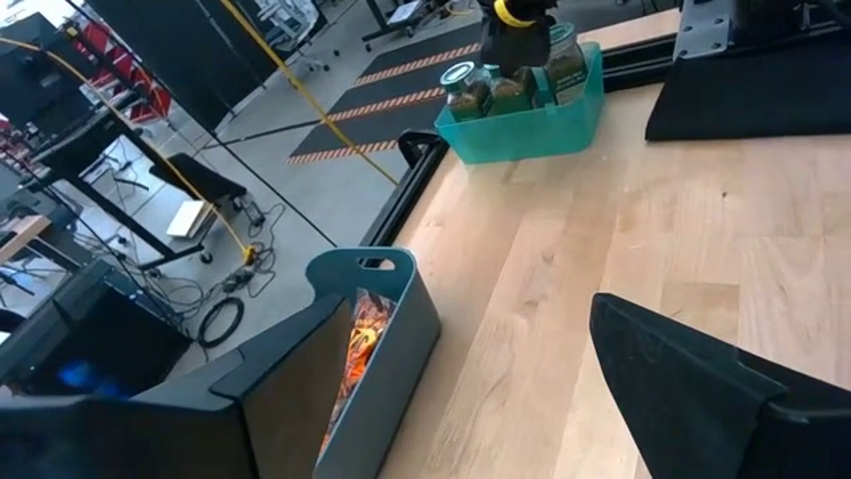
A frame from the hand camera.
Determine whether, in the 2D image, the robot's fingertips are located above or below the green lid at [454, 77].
below
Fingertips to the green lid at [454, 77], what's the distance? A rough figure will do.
approximately 449 mm
